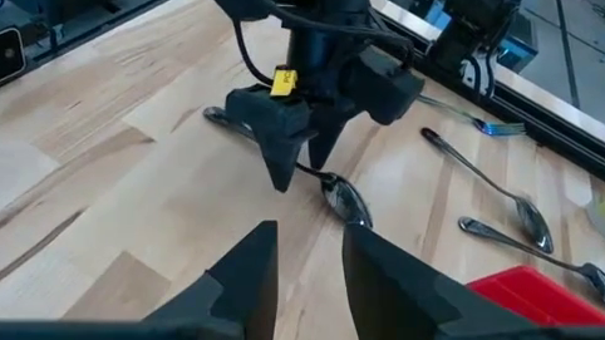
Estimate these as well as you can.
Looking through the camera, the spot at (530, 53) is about 220.5 cm away.
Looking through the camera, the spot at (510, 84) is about 70.1 cm away.
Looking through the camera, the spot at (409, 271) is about 7.8 cm away.
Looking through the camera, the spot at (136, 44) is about 44.2 cm away.
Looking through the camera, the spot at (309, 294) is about 33.1 cm away.
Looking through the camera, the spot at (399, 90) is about 30.6 cm away.
